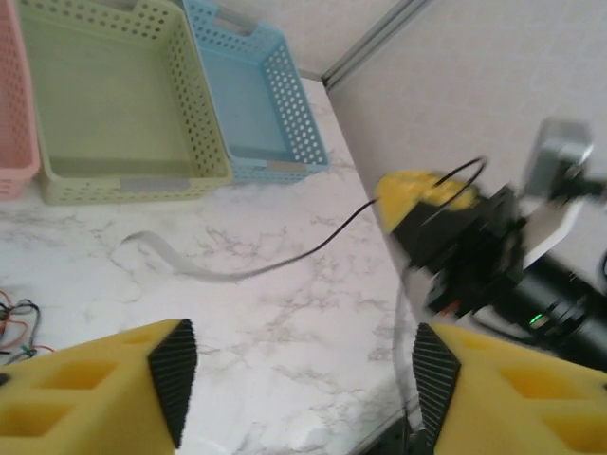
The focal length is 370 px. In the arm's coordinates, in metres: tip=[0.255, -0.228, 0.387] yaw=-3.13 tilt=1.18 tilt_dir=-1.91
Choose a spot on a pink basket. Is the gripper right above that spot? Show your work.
Pink basket: pixel (20, 158)
Where the gripper would land: (51, 412)
Error right in the image ≈ -0.107 m
Error up in the image ≈ 0.225 m
Image right, in the arm's axes = (cos(yaw), sin(yaw)) = (cos(-3.13), sin(-3.13)) = (-1.000, -0.012)
Image up, in the arm's axes = (-sin(yaw), cos(yaw)) = (0.012, -1.000)
Move = error right × image right + error up × image up = -0.107 × (-1.000, -0.012) + 0.225 × (0.012, -1.000) = (0.110, -0.224) m
Target = tip + move = (0.255, -0.228) + (0.110, -0.224) = (0.365, -0.452) m
Length of the move = √(0.110² + (-0.224)²) = 0.250 m
Lined up (within 0.02 m)? 0.250 ≥ 0.02, so no
